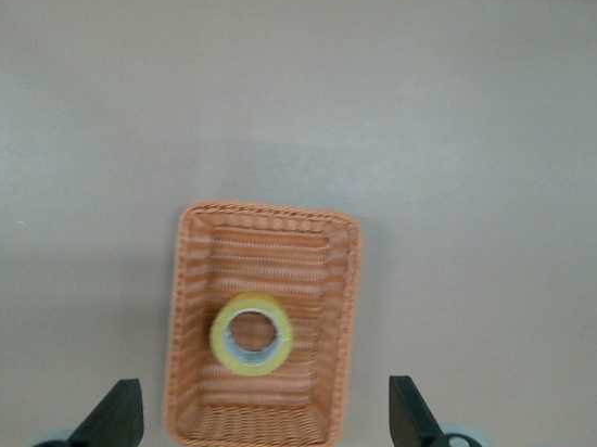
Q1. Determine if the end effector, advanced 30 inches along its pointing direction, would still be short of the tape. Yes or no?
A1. no

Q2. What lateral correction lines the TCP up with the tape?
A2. left 2.1 inches

